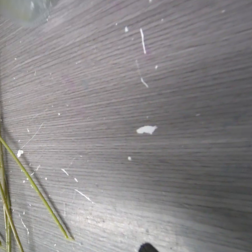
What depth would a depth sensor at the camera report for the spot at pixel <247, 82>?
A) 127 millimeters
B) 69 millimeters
A) 127 millimeters
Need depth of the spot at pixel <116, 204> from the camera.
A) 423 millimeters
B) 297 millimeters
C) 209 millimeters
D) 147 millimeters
D) 147 millimeters
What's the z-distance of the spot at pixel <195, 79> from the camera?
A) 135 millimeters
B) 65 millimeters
A) 135 millimeters
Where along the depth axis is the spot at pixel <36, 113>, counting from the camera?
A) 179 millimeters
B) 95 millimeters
A) 179 millimeters
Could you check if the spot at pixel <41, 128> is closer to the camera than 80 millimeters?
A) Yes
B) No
B) No
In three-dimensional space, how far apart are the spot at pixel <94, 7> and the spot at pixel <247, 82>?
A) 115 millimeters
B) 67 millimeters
A) 115 millimeters
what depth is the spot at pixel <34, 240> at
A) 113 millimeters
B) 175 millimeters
B) 175 millimeters
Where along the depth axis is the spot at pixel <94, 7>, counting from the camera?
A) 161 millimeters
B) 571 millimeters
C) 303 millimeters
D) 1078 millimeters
A) 161 millimeters
